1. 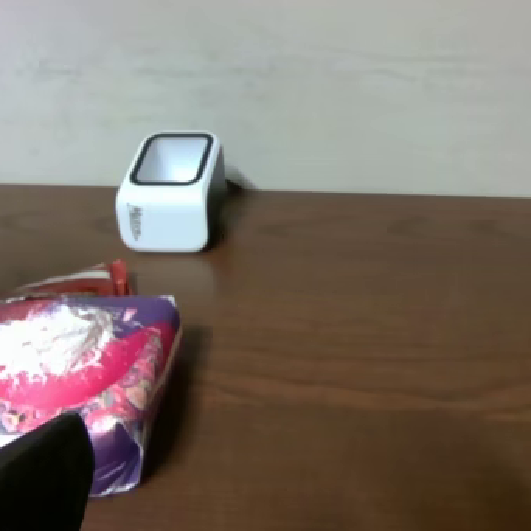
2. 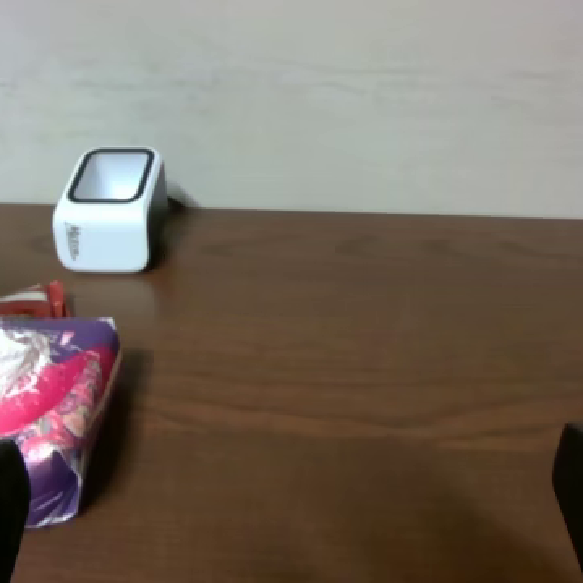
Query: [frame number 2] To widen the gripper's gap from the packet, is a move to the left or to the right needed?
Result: right
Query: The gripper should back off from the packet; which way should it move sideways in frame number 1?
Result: right
